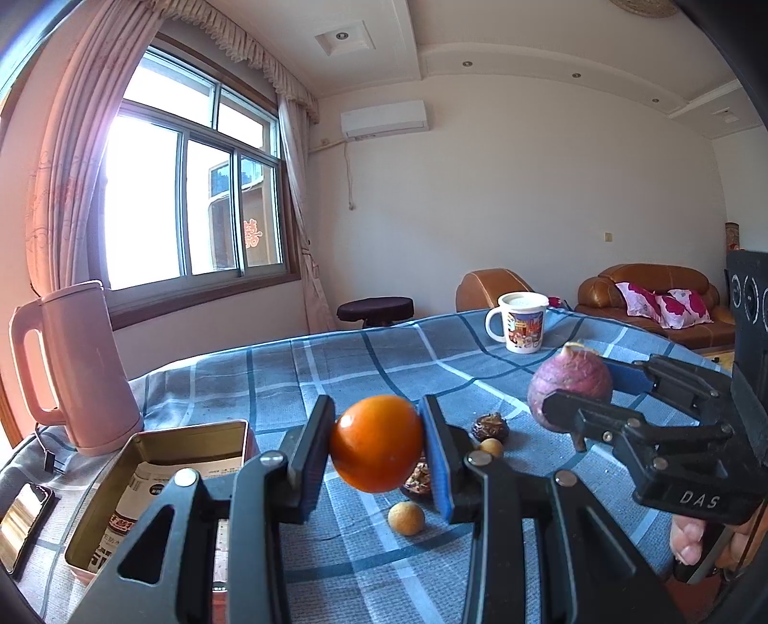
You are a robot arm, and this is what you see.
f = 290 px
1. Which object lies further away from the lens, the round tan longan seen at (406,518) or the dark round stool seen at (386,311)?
The dark round stool
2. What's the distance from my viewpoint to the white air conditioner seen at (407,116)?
Roughly 83 in
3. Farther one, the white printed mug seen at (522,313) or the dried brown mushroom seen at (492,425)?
The white printed mug
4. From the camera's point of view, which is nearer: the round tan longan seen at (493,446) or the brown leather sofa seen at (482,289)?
The round tan longan
